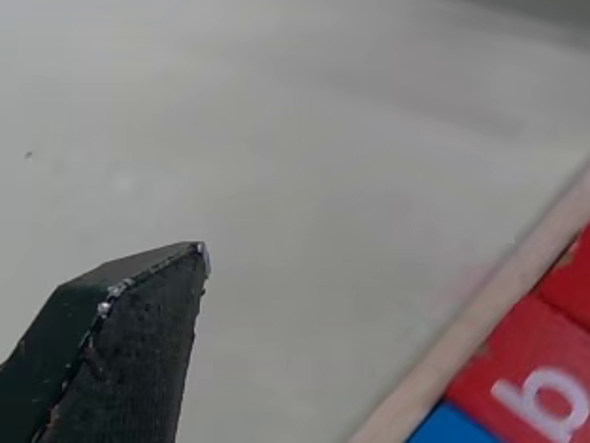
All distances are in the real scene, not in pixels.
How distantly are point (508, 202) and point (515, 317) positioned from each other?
38mm

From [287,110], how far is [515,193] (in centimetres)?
6.7

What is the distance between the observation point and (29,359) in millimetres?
72

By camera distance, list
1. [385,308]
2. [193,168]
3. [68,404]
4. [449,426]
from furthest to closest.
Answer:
1. [193,168]
2. [385,308]
3. [449,426]
4. [68,404]

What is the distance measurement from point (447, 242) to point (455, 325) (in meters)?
0.024

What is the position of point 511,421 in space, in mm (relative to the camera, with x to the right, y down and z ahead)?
(42, 39, 142)

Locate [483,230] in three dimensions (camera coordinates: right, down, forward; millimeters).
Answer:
(46, 2, 179)

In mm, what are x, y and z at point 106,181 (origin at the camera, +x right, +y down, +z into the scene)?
(-48, -10, 199)

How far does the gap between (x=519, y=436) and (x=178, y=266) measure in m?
0.081

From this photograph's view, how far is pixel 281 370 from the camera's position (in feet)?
0.535

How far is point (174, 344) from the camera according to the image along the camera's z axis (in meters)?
0.094

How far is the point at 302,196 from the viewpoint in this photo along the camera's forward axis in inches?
7.51

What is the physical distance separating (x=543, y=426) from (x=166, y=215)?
103mm

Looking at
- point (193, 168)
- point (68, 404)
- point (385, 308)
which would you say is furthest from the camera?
point (193, 168)

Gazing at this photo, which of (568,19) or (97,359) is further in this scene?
(568,19)

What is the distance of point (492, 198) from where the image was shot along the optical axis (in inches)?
7.25

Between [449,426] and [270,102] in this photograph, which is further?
[270,102]

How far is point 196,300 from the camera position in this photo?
10.4 centimetres

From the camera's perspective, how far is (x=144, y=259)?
0.094 m

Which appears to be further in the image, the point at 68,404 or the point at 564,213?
the point at 564,213

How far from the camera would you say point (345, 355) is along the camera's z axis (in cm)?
16.4

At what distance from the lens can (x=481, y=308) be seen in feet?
0.537

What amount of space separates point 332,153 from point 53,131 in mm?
76
